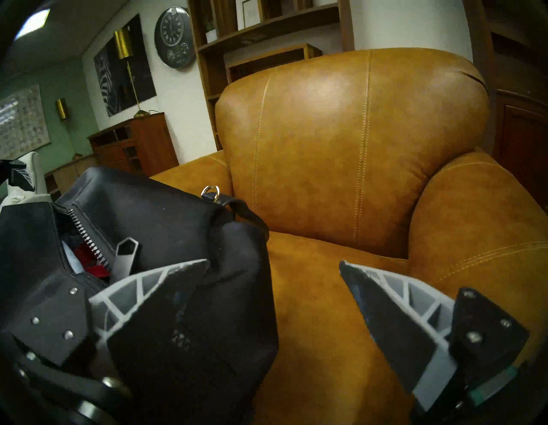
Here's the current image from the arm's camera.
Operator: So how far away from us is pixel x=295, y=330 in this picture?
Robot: 27.2 cm
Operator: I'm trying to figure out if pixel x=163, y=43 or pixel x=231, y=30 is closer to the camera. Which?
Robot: Pixel x=231, y=30
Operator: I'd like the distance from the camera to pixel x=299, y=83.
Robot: 52.0 cm
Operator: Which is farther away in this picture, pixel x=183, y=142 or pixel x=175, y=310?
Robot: Pixel x=183, y=142
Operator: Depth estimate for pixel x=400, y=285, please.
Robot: 7.7 cm
